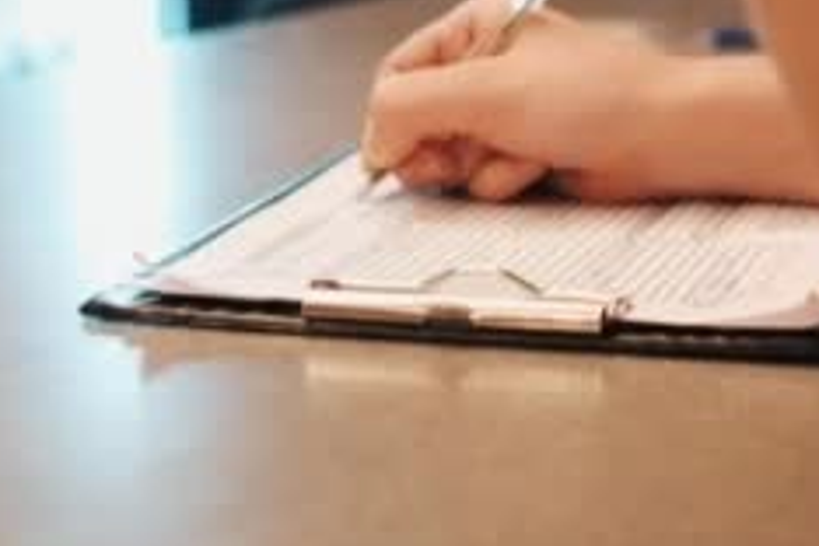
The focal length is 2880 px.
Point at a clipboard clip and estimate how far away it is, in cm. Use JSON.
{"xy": [460, 306], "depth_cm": 78.2}
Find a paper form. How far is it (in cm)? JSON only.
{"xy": [537, 250], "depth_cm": 83.9}
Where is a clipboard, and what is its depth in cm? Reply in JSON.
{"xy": [488, 313], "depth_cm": 78.2}
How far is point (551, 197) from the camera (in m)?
0.896
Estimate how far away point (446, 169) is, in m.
0.892
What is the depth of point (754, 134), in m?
0.882
